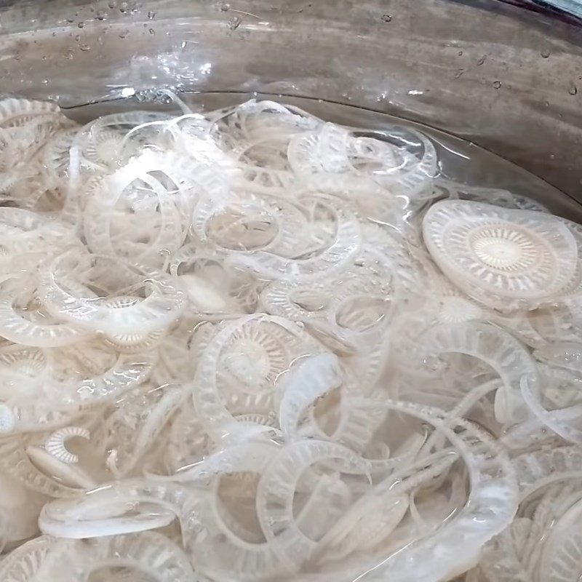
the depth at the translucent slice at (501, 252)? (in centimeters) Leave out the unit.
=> 34
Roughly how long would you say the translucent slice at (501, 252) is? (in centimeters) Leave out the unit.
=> 5
